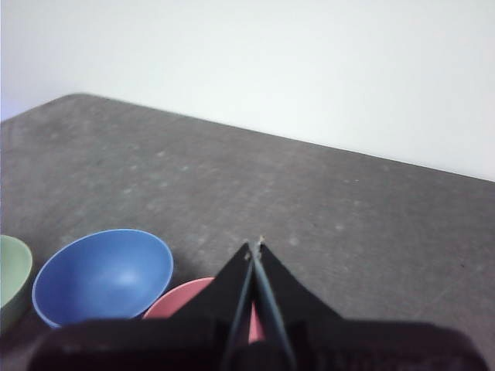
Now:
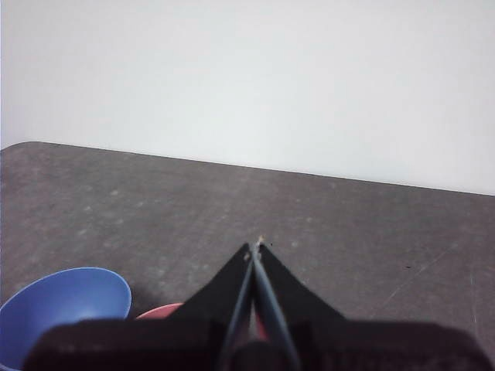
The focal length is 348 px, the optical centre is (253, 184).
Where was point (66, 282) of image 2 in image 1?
[110, 241]
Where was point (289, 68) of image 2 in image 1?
[354, 35]
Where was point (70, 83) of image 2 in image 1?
[123, 38]
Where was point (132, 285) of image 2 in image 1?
[173, 251]
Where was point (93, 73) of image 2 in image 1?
[147, 28]
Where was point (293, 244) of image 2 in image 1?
[338, 227]
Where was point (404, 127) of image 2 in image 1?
[476, 111]
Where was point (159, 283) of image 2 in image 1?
[199, 251]
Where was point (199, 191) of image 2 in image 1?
[244, 160]
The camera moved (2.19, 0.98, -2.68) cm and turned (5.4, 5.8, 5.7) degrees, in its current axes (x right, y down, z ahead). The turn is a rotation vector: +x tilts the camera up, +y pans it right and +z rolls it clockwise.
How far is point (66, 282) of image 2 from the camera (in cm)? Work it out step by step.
Same point in image 1: (110, 241)
Lens distortion: small
Without the rotation = (110, 241) rotated by (-5.4, -5.8, -5.7) degrees = (72, 296)
Shift in y = 296 - 282 = 14 px
Pixels from centre = 296 - 184 = 112 px
Depth = (focal length * move down - pixels from centre * move ahead) / shift = (348 * 0.98 - 112 * (-2.68)) / 14 = (341.04 - (-300.16)) / 14 = 641.2 / 14 = 45.8 cm
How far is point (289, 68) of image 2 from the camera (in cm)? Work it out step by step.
Same point in image 1: (354, 35)
Lens distortion: small
Without the rotation = (354, 35) rotated by (-5.4, -5.8, -5.7) degrees = (301, 68)
Shift in x = 301 - 289 = 12 px
Pixels from centre = 301 - 253 = 48 px
Depth = (focal length * move right - pixels from centre * move ahead) / shift = (348 * 2.19 - 48 * (-2.68)) / 12 = (762.12 - (-128.64)) / 12 = 890.76 / 12 = 74.2 cm
